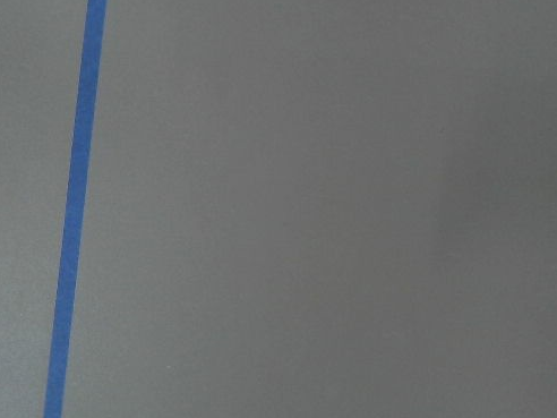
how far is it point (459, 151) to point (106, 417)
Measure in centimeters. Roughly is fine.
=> 24 centimetres
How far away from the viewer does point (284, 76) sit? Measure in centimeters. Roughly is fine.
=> 27 centimetres
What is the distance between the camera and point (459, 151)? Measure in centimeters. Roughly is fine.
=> 27 centimetres
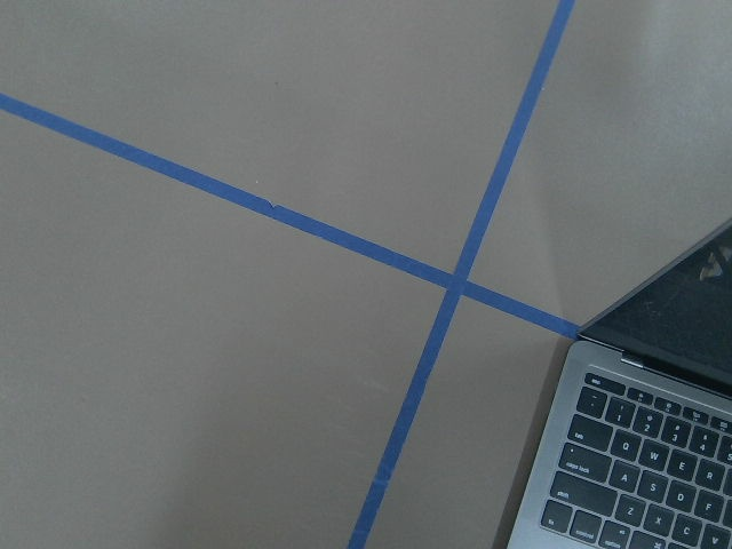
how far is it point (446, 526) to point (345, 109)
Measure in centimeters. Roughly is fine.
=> 28 centimetres
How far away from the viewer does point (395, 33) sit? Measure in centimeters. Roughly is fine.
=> 37 centimetres
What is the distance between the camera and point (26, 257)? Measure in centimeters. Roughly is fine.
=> 35 centimetres
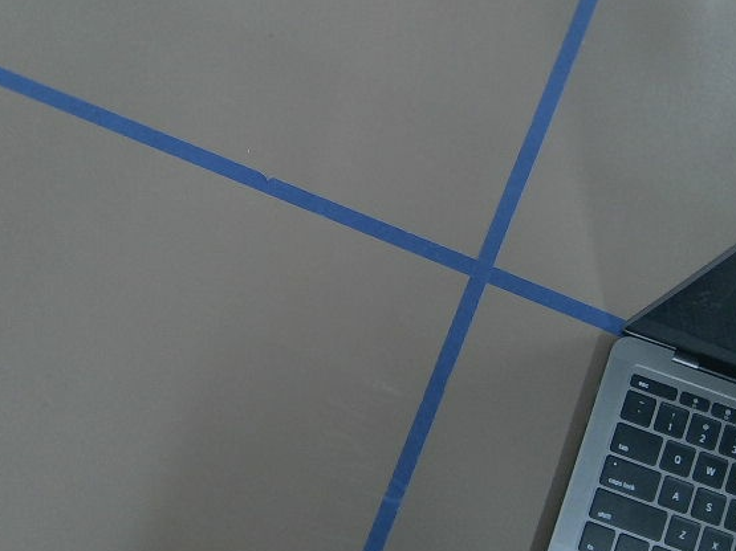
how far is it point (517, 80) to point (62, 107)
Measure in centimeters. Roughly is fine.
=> 26 centimetres
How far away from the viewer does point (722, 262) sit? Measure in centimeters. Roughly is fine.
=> 27 centimetres
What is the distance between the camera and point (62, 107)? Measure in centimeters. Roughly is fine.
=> 35 centimetres
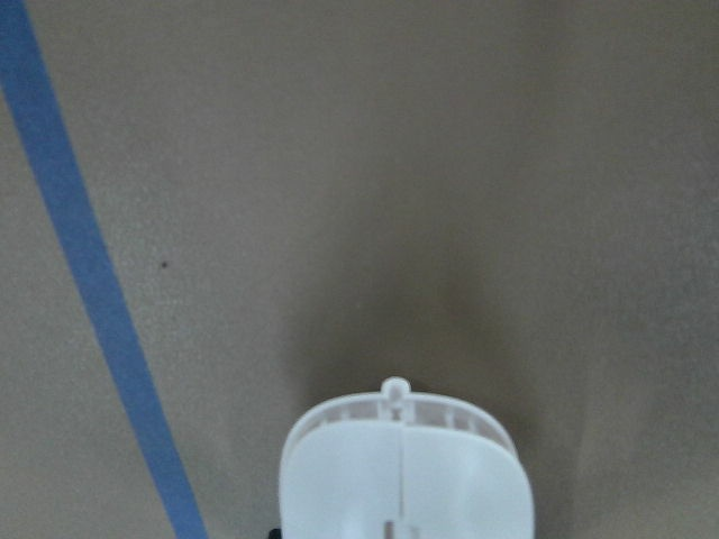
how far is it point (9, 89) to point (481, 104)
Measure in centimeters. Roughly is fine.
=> 9 centimetres
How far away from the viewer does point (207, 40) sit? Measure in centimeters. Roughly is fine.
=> 10 centimetres
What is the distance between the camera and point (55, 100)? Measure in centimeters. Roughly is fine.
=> 10 centimetres
